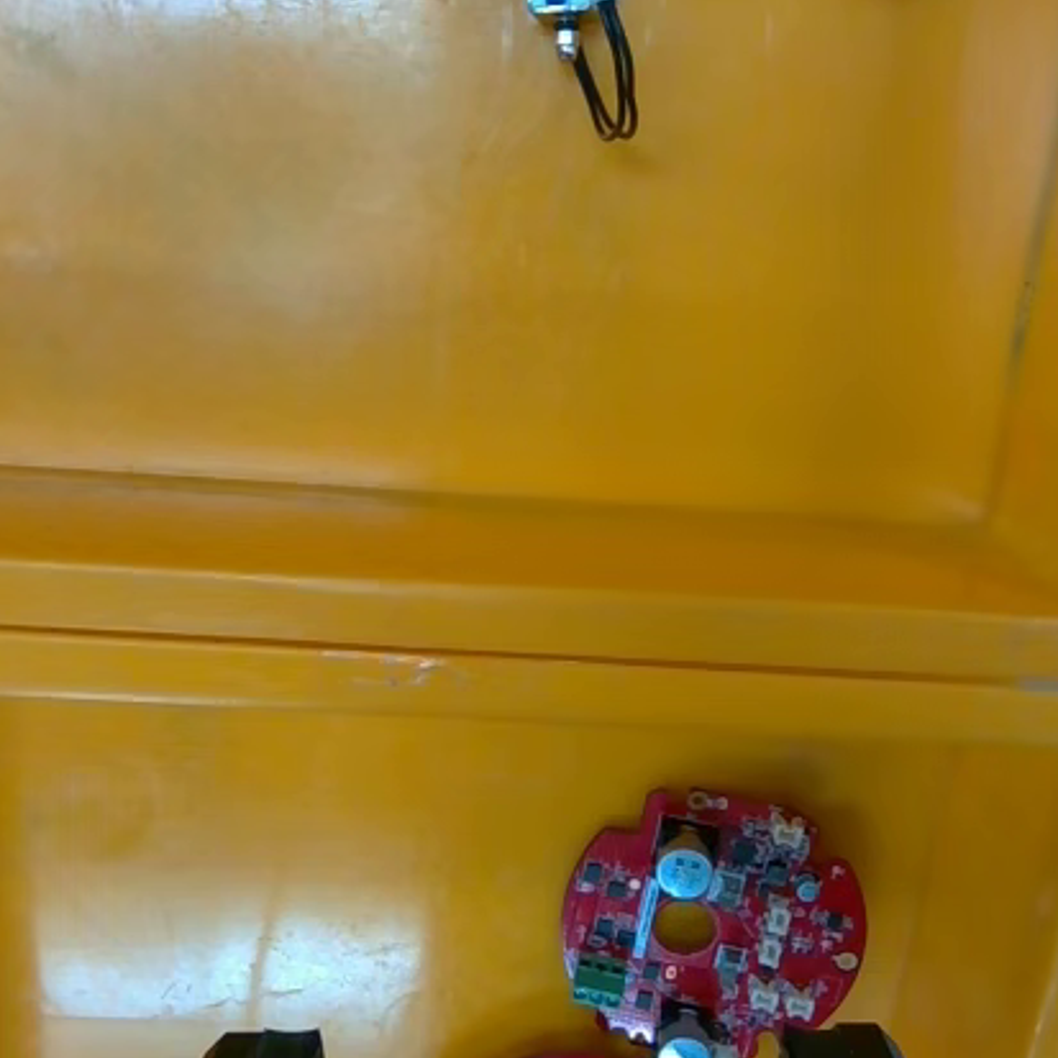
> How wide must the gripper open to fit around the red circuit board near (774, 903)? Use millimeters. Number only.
90
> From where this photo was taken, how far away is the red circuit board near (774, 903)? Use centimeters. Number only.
29.6
